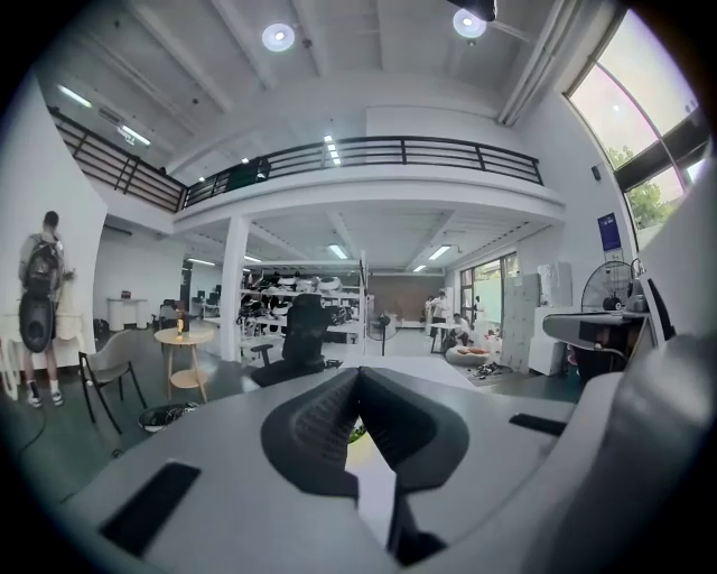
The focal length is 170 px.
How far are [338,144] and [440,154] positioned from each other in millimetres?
1892

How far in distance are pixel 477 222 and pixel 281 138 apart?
22.482ft

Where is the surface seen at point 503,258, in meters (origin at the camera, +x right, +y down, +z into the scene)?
(4.525, -0.734, 4.223)

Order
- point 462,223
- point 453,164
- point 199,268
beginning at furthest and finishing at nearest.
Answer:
point 199,268 > point 462,223 > point 453,164

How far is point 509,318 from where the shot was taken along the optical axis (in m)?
3.000

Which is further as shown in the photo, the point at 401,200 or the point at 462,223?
the point at 462,223

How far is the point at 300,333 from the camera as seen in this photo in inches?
67.45

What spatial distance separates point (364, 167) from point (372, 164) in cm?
52.0

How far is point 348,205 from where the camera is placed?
2462 mm

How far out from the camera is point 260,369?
1432mm

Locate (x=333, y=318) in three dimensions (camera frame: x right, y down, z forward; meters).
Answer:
(-0.314, 0.520, 2.374)

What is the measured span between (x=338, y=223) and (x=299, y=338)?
8.390ft

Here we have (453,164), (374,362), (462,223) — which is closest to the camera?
(374,362)

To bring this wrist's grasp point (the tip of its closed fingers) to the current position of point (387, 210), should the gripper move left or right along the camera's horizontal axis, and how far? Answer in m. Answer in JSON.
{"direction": "right", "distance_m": 0.605}

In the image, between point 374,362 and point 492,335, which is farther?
point 492,335

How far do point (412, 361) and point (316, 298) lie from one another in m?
1.150

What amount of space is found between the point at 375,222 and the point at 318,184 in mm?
1676

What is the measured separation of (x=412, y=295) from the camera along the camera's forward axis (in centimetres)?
652.9

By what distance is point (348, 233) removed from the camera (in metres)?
4.335

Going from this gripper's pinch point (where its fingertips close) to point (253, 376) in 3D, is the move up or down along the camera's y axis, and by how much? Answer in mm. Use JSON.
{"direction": "down", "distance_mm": 798}

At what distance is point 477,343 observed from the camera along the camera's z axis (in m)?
4.363

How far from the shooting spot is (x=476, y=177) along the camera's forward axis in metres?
1.979

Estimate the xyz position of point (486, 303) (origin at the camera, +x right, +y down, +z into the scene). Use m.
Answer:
(4.455, 0.710, 4.930)

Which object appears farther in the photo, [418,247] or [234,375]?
[418,247]

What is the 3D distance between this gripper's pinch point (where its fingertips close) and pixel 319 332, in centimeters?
165.4

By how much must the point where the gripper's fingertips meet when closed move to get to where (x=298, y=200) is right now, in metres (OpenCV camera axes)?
(-0.899, -1.346, 2.342)

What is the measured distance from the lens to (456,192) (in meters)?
2.094
